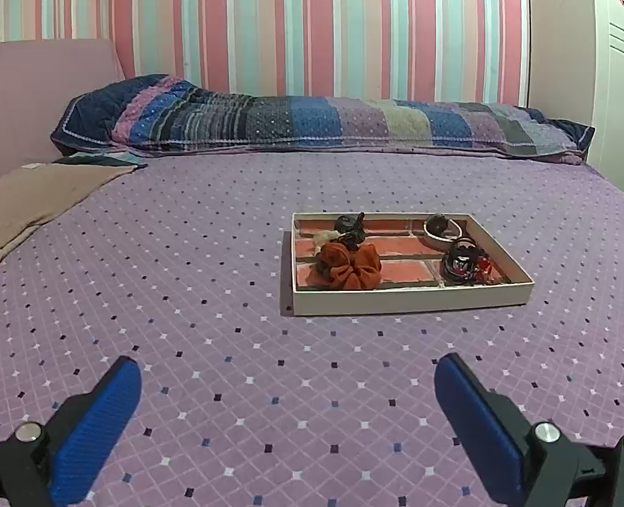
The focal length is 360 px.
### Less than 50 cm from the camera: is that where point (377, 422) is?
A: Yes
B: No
A

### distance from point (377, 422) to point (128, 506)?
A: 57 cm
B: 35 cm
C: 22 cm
C

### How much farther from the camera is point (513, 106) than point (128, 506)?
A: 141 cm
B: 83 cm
A

